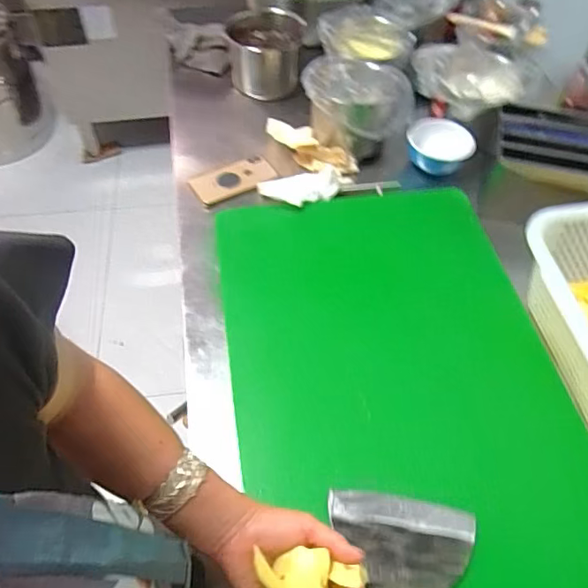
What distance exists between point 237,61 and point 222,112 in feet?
2.550

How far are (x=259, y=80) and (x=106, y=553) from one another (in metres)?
0.923

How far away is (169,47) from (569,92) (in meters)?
0.776

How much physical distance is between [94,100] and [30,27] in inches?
13.26

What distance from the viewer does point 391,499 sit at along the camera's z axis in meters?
0.554

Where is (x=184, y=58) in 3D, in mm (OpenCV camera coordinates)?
(-225, -486, 1066)

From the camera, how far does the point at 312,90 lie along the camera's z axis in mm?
846

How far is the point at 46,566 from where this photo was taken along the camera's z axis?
0.679ft

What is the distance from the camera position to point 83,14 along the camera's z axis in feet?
4.929

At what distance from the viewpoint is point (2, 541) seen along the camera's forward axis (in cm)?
19.3

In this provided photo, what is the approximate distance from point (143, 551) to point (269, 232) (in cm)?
56.0

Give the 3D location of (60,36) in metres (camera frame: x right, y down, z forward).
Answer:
(-0.716, -0.789, 1.582)

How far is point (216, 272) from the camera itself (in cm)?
74.7

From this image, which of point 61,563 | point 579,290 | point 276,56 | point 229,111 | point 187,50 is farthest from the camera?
point 229,111

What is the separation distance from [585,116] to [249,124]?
43.33 inches

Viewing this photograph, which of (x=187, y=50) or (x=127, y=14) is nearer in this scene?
(x=187, y=50)

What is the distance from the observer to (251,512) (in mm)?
448

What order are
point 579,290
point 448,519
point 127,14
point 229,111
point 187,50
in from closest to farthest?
point 448,519
point 579,290
point 187,50
point 127,14
point 229,111

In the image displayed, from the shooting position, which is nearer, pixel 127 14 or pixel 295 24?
pixel 295 24

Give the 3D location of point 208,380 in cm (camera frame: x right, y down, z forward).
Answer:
(-10.8, 11.0, 65.3)

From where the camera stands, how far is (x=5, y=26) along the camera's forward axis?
1683 mm

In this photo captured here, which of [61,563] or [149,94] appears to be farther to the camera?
[149,94]

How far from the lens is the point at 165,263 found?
2.082 metres
